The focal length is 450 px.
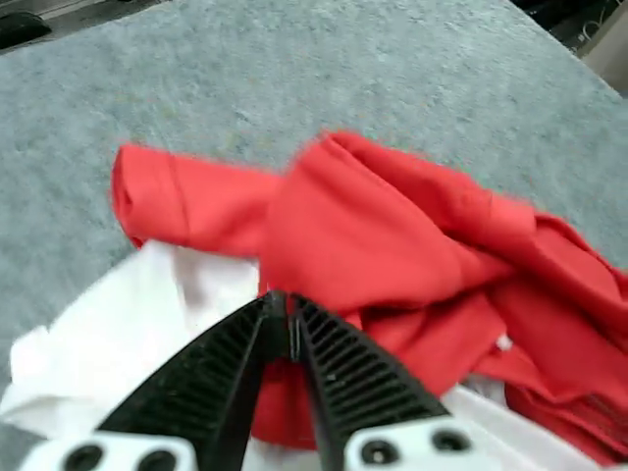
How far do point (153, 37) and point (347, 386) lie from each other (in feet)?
0.736

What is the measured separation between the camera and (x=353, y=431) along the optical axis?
8.2 centimetres

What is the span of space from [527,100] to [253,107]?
15.9cm

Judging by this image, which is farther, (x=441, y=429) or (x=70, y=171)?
(x=70, y=171)

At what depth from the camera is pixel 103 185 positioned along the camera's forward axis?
0.205 metres

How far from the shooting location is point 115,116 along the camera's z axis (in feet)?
0.728

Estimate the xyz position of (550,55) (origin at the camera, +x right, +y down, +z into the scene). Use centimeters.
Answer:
(15.3, -10.7, 27.5)

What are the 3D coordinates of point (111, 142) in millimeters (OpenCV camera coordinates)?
(-91, -42, 215)

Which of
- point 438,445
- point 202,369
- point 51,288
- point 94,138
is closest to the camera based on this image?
point 438,445

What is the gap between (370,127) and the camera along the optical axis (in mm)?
239

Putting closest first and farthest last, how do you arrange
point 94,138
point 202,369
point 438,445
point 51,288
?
point 438,445 → point 202,369 → point 51,288 → point 94,138

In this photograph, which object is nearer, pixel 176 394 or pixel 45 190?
pixel 176 394

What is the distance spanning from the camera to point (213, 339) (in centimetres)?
10.7

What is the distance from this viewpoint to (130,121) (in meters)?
0.221

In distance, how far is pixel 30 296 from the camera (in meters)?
0.182

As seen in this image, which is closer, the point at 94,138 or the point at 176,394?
the point at 176,394

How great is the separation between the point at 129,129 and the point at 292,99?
84 millimetres

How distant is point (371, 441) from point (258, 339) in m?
0.046

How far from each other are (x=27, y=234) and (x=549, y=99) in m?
0.282

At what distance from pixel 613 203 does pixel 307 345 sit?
0.701 feet

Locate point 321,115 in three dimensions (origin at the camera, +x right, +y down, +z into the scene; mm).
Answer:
(10, -61, 236)

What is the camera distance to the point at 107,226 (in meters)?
0.197

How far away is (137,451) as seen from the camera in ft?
0.236
